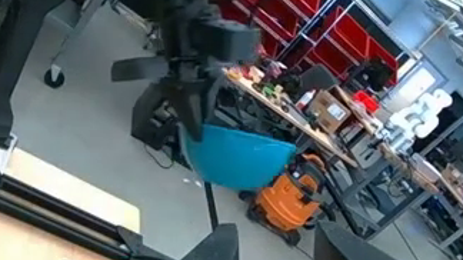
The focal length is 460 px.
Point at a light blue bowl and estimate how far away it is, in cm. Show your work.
Location: (237, 159)
Edge pixels: (183, 148), (282, 170)
Span in the image = sqrt((282 - 183)^2 + (170 - 148)^2) = 101 px
Actual span: about 12.1 cm
Depth = focal length * actual span / span in the image = 460 * 12.1 / 101 = 55.1 cm
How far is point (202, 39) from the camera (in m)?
0.48
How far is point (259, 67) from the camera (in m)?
3.71
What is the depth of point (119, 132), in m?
3.17
